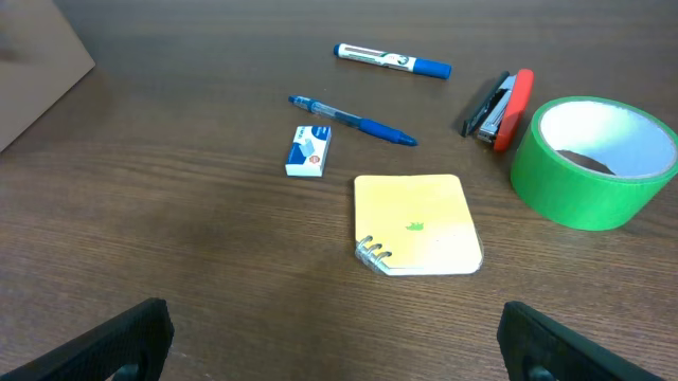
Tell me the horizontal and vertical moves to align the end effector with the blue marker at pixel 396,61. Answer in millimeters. That's 66 millimetres to the right and 42 millimetres up.
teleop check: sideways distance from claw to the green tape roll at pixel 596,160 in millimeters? From here, 214 millimetres to the right.
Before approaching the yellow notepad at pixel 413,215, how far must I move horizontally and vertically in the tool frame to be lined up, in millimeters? The alignment correction needed for the yellow notepad at pixel 413,215 in the gripper frame is 54 millimetres to the right and 47 millimetres down.
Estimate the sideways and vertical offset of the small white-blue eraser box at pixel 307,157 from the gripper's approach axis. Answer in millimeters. The alignment correction needed for the small white-blue eraser box at pixel 307,157 in the gripper's own frame is 25 millimetres to the left and 24 millimetres down.
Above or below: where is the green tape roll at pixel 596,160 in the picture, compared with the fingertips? In the picture, the green tape roll at pixel 596,160 is above the fingertips.
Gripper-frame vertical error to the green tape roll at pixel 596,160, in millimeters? In the end effector's frame, the vertical correction needed to align with the green tape roll at pixel 596,160 is 23 millimetres down.
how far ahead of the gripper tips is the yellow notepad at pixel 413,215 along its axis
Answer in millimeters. Roughly 144 millimetres.
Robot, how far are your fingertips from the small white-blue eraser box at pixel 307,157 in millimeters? It measures 206 millimetres.
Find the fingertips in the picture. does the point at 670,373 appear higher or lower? In the picture, the point at 670,373 appears lower than the fingertips.
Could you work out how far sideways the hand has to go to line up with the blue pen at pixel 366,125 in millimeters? That's 26 millimetres to the right.
